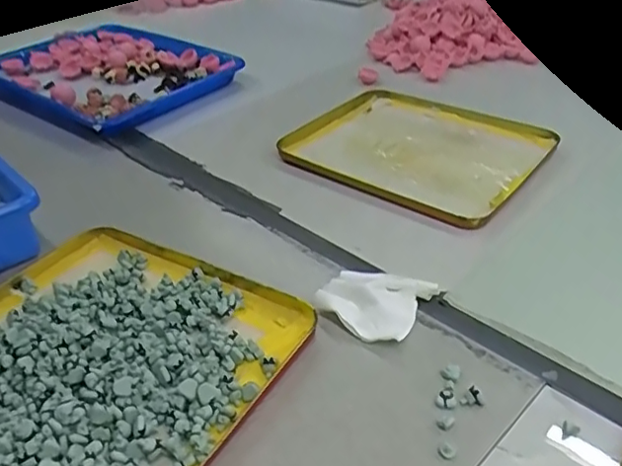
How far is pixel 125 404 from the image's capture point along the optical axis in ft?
1.216

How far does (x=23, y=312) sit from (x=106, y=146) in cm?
25.9

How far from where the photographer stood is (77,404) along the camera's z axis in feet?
1.197

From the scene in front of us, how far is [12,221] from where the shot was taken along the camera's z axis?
504 mm

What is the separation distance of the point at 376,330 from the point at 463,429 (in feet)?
0.314

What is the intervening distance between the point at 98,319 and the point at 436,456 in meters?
0.258

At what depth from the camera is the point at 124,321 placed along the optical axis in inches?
17.32

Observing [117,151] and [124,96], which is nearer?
[117,151]

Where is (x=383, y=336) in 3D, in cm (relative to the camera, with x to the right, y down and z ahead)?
(5.1, 7.2, 41.5)

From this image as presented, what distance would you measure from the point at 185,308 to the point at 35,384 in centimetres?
11.0

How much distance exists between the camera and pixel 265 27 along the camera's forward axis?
118.8cm

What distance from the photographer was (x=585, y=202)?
55.4cm

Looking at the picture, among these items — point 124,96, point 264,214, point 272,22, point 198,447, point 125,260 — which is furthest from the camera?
point 272,22

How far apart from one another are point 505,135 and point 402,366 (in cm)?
34.5

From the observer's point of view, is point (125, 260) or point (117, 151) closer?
point (125, 260)

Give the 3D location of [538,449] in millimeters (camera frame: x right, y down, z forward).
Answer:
(133, 127, 346)

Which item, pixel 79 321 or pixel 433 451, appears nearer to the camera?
pixel 433 451

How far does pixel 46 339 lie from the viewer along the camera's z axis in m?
0.402

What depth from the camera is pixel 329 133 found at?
0.684m

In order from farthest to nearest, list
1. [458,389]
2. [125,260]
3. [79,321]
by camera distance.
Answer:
[125,260], [79,321], [458,389]

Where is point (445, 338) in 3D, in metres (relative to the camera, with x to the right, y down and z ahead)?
(0.095, 0.074, 0.417)

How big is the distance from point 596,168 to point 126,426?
488mm

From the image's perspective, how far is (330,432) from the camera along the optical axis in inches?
14.23
